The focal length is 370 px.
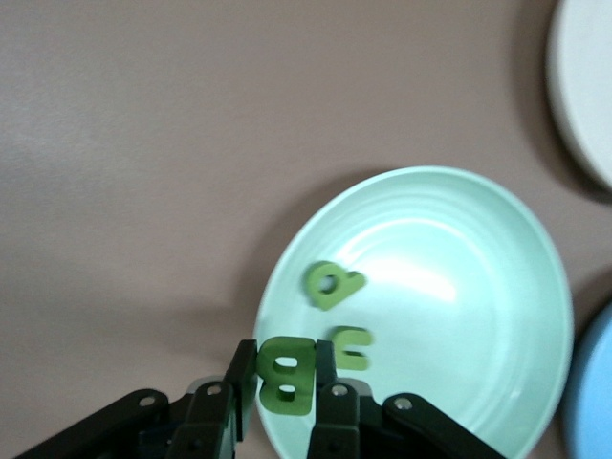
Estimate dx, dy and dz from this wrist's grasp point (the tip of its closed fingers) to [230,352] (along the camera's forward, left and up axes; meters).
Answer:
(0.041, 0.033, -0.004)

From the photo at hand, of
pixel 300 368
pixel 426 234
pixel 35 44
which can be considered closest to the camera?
pixel 300 368

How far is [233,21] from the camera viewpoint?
0.658ft

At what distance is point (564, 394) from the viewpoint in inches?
10.09

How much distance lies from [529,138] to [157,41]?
241 millimetres

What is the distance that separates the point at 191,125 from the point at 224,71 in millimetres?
35

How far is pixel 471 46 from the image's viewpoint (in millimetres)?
240

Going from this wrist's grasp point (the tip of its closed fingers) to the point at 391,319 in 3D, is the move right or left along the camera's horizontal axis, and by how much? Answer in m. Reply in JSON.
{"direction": "right", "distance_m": 0.061}

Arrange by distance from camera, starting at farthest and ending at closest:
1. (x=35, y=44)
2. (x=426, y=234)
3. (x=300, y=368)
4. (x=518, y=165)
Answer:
(x=518, y=165)
(x=426, y=234)
(x=35, y=44)
(x=300, y=368)

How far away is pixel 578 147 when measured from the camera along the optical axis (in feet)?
0.781

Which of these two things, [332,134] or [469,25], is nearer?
[332,134]

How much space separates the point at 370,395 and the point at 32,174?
18.5cm

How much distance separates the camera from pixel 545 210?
259 mm

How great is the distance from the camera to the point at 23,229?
0.585 ft

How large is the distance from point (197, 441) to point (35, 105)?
0.178 metres

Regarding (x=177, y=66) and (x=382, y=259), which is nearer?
(x=177, y=66)

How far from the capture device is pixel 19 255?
17.8 cm

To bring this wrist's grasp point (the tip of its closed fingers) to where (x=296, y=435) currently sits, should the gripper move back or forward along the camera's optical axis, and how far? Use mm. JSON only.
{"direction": "forward", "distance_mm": 36}

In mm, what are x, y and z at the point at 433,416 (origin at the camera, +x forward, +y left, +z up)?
(105, -35, -52)

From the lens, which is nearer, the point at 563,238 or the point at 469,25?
the point at 469,25

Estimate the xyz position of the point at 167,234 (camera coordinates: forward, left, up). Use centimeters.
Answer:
(19.5, 7.5, -0.1)

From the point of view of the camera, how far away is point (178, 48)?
0.194 meters

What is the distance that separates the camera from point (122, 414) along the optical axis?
0.343 ft

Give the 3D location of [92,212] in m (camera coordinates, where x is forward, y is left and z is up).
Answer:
(0.186, 0.109, 0.011)

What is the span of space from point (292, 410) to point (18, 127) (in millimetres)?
183

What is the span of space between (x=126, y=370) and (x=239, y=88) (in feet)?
0.531

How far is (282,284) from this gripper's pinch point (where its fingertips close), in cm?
4.6
